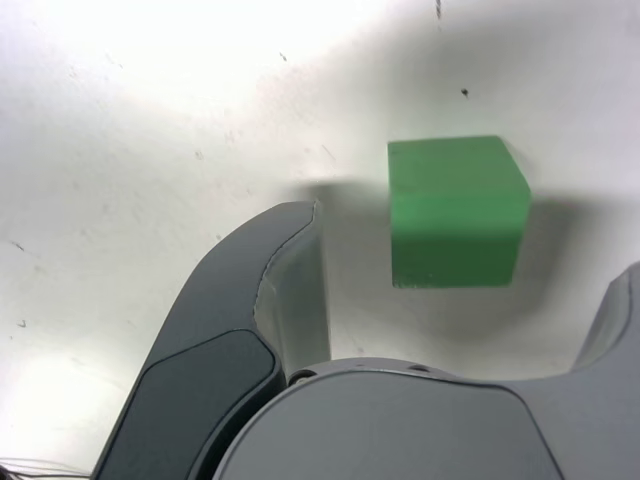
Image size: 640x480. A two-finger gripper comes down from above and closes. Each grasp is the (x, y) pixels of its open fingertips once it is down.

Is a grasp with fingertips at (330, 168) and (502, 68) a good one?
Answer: No

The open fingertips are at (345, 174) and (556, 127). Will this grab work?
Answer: Yes

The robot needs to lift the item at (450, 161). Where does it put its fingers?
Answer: [[362, 215], [529, 136]]

